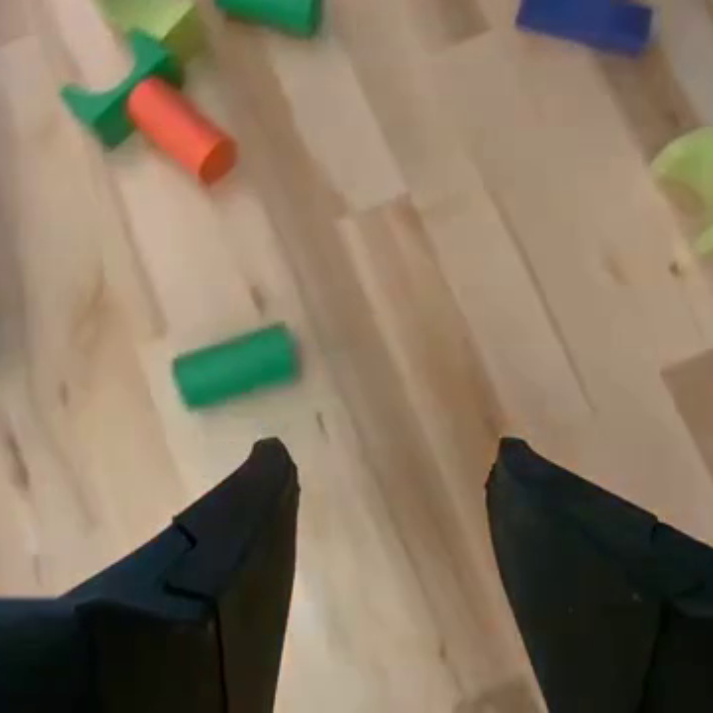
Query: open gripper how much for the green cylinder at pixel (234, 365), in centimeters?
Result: approximately 2.9 centimeters
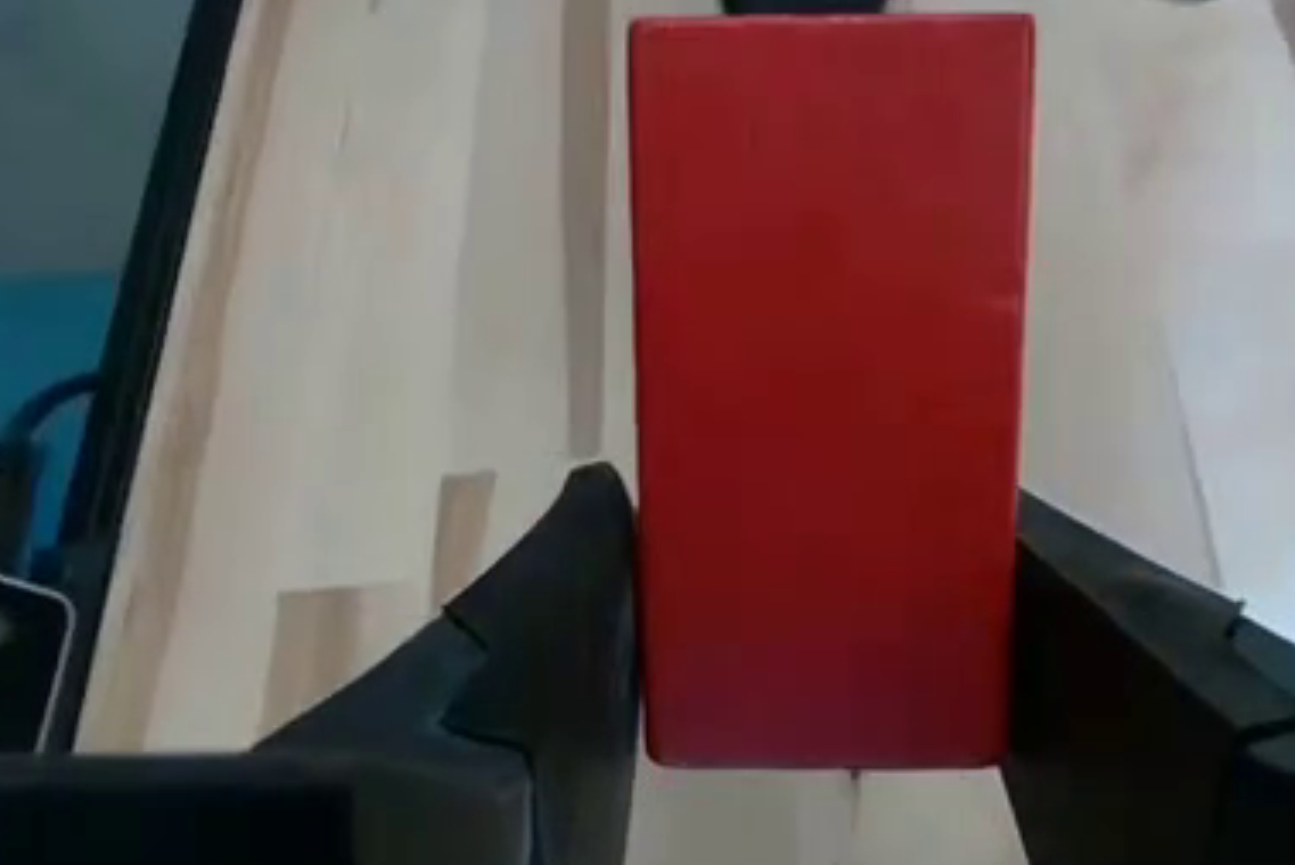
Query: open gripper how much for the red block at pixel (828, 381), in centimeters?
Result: approximately 2.8 centimeters
